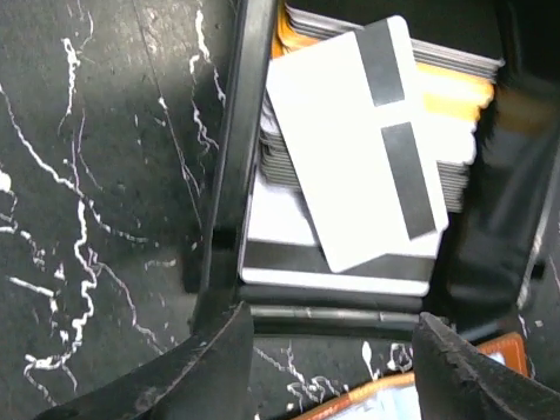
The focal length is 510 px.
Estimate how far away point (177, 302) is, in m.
0.23
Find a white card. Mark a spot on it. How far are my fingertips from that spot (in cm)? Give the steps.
Where the fingertips would meet: pixel (328, 319), depth: about 14.9 cm
White card: pixel (344, 94), depth: about 18.7 cm
Forward = object depth - fingertip depth = 18.7 - 14.9 = 3.8 cm
Right of the fingertips: about 0.5 cm
Down from the fingertips: about -7.8 cm
Straight-line distance = sqrt(forward^2 + right^2 + down^2) = sqrt(3.8^2 + 0.5^2 + (-7.8)^2) = 8.7 cm
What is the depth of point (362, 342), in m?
0.27
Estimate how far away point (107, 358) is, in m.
0.23
